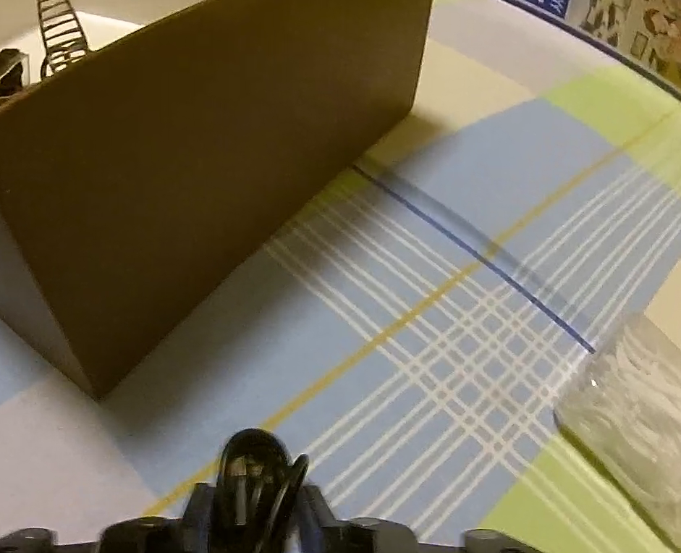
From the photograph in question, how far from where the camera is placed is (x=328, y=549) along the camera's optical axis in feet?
0.292

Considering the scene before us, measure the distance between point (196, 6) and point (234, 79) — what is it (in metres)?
0.034

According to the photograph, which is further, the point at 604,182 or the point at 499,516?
the point at 604,182

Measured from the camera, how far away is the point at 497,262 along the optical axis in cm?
24.4

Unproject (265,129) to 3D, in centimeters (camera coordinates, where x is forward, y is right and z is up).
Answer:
(19.2, -2.6, 5.4)

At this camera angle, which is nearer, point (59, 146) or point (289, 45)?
point (59, 146)

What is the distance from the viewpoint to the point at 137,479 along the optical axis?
15.8cm

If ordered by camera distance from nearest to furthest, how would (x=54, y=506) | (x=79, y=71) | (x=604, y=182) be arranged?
(x=79, y=71)
(x=54, y=506)
(x=604, y=182)

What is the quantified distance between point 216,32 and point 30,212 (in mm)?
73

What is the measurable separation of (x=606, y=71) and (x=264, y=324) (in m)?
0.410

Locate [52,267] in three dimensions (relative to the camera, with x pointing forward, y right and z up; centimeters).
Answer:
(12.9, -7.6, 0.5)

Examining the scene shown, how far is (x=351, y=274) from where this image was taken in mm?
228

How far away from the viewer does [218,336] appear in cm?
20.1

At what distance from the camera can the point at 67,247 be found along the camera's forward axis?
13.2 centimetres

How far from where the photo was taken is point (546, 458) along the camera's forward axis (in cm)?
18.3

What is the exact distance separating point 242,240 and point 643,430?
175 mm

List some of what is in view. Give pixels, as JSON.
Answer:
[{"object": "coiled black cable", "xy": [257, 484]}]

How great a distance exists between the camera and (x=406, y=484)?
6.70 inches
